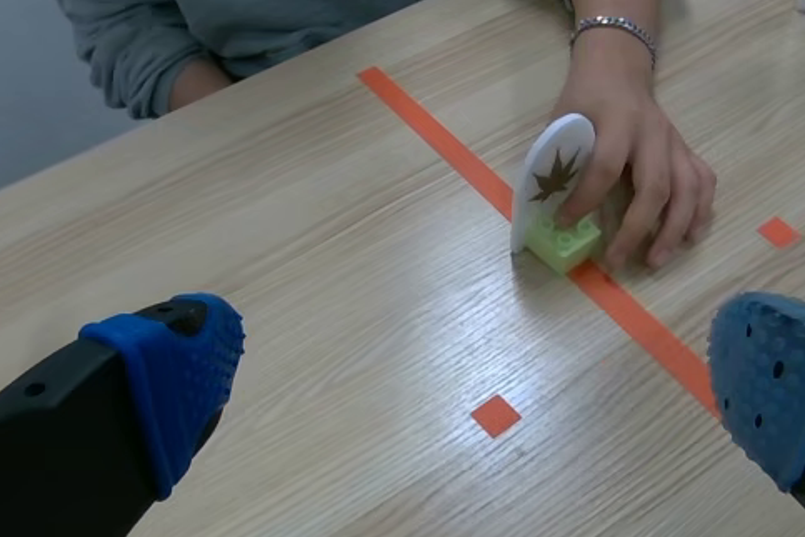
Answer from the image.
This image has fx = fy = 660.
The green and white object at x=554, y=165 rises 8.9cm from the table.
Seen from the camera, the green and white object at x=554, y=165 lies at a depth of 36.5cm.
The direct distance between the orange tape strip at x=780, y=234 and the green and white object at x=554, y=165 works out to 15.8cm.
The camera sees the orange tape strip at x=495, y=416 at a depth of 35.6cm.
